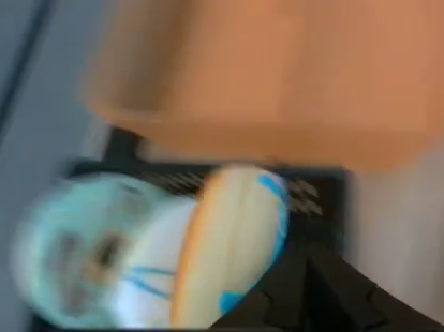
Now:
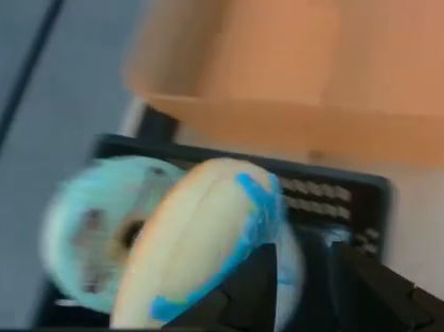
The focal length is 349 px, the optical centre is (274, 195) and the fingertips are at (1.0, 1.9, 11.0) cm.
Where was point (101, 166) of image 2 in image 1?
[70, 189]
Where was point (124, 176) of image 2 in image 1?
[94, 196]
